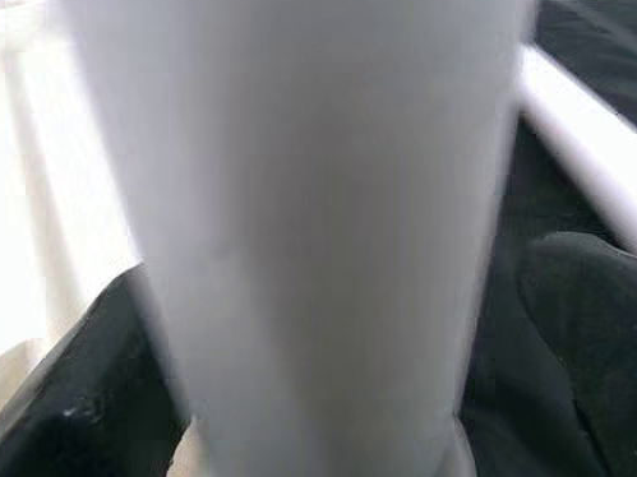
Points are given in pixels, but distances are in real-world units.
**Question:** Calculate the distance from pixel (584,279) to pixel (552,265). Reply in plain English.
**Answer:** Around 0.008 m, point to point.

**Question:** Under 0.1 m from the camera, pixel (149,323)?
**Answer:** Yes

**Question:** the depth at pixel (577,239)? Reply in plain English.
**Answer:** Looks like 0.084 m.

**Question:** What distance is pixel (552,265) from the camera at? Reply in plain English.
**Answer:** Roughly 0.084 m from the viewpoint.

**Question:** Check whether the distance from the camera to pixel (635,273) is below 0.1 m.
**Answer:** Yes

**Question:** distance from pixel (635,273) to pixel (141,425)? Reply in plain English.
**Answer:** My estimate is 0.068 m.

